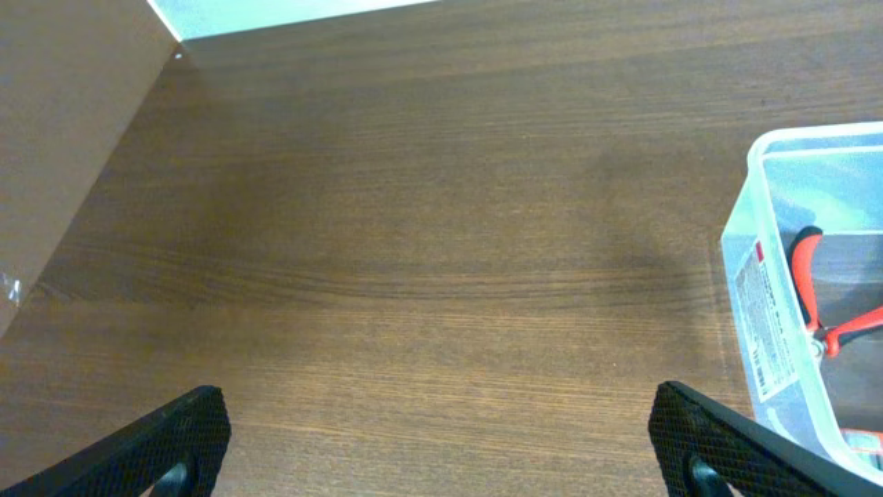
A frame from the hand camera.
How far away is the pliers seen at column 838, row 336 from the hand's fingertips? ~12.1 in
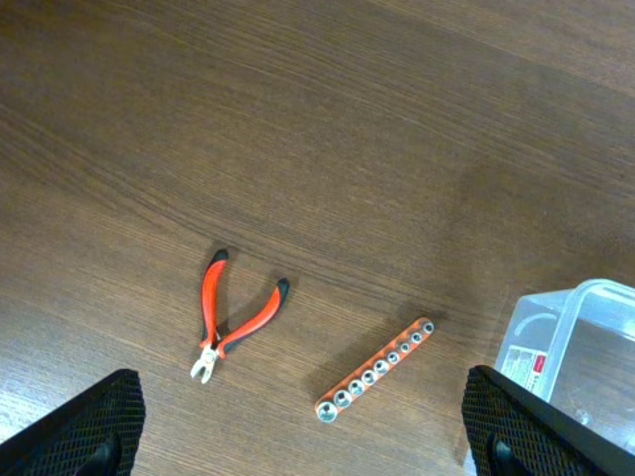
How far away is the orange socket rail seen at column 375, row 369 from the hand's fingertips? ~11.1 in
